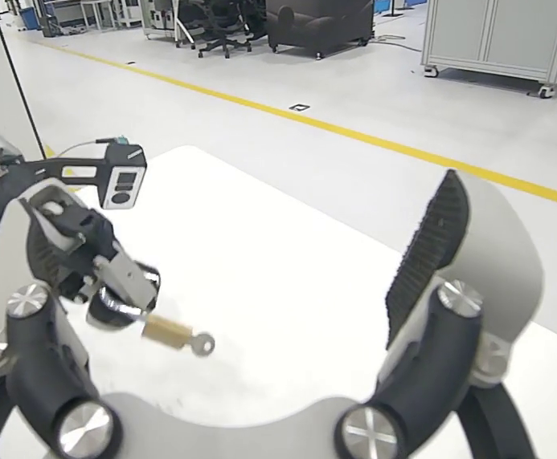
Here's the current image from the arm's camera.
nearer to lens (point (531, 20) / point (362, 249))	point (362, 249)
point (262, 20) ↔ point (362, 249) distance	4.33 m
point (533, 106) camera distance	2.58 m
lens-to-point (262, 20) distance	4.11 m
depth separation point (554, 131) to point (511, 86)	0.59 m
